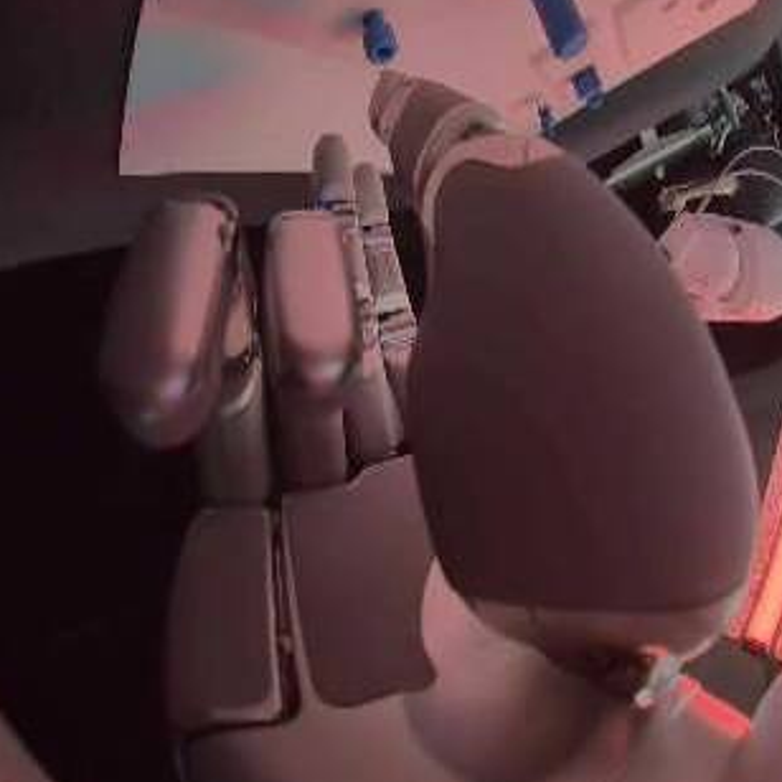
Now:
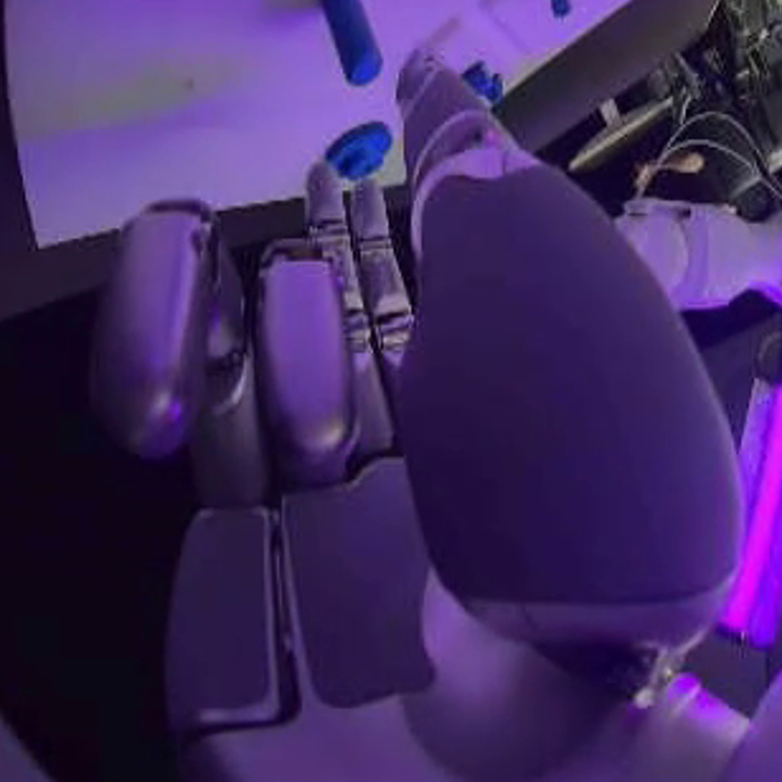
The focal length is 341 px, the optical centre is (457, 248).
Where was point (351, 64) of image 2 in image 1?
[566, 38]
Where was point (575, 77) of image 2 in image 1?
[649, 93]
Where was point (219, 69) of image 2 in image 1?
[400, 11]
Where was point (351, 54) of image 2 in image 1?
[566, 28]
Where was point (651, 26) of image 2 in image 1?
[721, 54]
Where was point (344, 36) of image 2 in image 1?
[556, 10]
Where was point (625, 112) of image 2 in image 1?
[664, 136]
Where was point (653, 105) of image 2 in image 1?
[692, 131]
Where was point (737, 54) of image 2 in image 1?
out of view
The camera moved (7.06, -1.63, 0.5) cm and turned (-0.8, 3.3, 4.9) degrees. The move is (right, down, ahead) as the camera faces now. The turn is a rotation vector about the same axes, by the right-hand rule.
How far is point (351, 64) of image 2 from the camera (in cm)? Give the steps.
In image 1: (566, 38)
Lens distortion: too large to triangulate
Estimated depth ≈ 11.9 cm
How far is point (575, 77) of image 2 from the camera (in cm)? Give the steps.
In image 1: (649, 93)
Lens distortion: too large to triangulate
Estimated depth ≈ 43.1 cm
